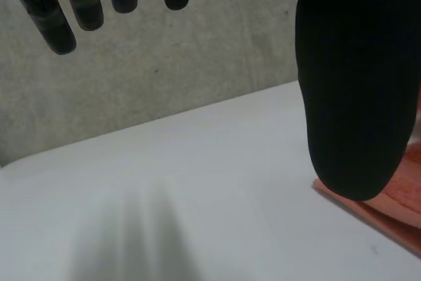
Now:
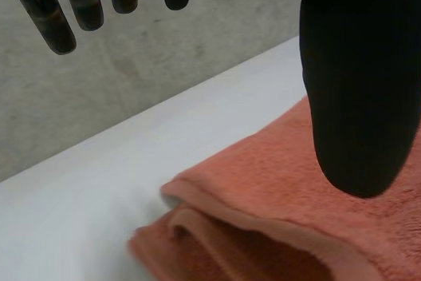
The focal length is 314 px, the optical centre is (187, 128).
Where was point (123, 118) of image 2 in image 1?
[248, 91]
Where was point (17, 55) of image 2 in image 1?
[172, 15]
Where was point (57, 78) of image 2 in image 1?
[200, 42]
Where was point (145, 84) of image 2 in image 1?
[276, 62]
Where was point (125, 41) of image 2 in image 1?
[267, 17]
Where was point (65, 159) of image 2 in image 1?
[196, 116]
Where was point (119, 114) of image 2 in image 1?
[245, 86]
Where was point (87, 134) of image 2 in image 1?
[213, 99]
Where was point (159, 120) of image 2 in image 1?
[290, 98]
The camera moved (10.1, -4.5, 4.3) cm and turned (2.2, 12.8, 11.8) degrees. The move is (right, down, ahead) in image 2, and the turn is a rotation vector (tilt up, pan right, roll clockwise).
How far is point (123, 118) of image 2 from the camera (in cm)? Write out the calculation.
Match in image 1: (248, 91)
Lens distortion: small
Corrected for the turn = (248, 91) rotated by (-2.2, -12.8, -11.8) degrees = (170, 99)
Parallax in x = 170 - 123 = 47 px
Pixels from centre = 170 - 187 = -17 px
Depth = (focal length * move right - pixels from centre * move ahead) / parallax = (314 * 10.1 - (-17) * 4.3) / 47 = (3171.4 - (-73.1)) / 47 = 3244.5 / 47 = 69.0 cm
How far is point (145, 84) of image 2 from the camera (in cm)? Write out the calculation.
Match in image 1: (276, 62)
Lens distortion: small
Corrected for the turn = (276, 62) rotated by (-2.2, -12.8, -11.8) degrees = (190, 67)
Parallax in x = 190 - 145 = 45 px
Pixels from centre = 190 - 187 = 3 px
Depth = (focal length * move right - pixels from centre * move ahead) / parallax = (314 * 10.1 - 3 * 4.3) / 45 = (3171.4 - 12.9) / 45 = 3158.5 / 45 = 70.2 cm
